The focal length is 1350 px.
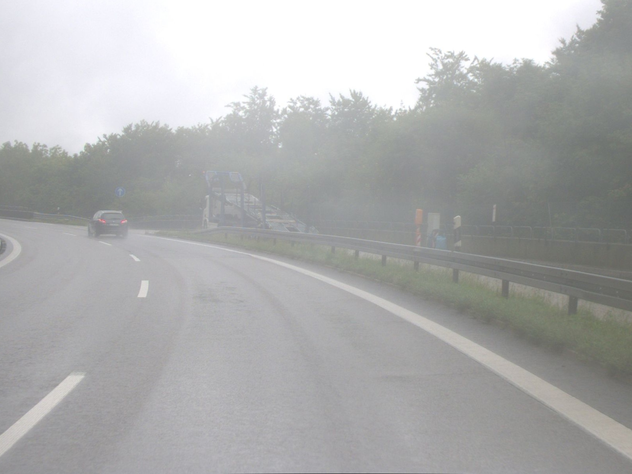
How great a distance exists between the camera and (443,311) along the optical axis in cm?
2104

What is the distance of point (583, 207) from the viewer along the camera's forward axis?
55.1 metres

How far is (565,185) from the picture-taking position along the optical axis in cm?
5530

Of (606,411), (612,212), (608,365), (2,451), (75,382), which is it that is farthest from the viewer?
(612,212)

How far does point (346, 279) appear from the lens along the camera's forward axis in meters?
30.5

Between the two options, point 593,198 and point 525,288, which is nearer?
point 525,288

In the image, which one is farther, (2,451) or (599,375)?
(599,375)

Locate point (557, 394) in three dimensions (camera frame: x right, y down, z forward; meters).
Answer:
(2.05, 1.33, 11.45)

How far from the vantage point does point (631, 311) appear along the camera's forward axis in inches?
616

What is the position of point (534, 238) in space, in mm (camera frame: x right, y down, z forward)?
(7594, 42, 46906)

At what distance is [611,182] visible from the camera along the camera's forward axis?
55.7 metres

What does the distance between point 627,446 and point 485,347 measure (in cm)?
667

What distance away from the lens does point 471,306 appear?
2032cm

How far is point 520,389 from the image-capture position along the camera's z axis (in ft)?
39.1

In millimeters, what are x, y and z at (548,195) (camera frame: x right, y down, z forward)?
(9827, -1747, 57001)

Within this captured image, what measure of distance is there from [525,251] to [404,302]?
2600cm

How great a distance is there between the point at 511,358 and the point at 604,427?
463 centimetres

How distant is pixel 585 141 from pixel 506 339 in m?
36.2

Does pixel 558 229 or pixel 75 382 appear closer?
pixel 75 382

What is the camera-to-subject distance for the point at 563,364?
13496 millimetres

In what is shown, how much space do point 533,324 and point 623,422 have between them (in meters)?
6.38

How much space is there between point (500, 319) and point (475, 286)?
16.9ft

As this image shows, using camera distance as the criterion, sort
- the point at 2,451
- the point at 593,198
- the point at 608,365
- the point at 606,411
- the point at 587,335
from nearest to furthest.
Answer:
the point at 2,451
the point at 606,411
the point at 608,365
the point at 587,335
the point at 593,198
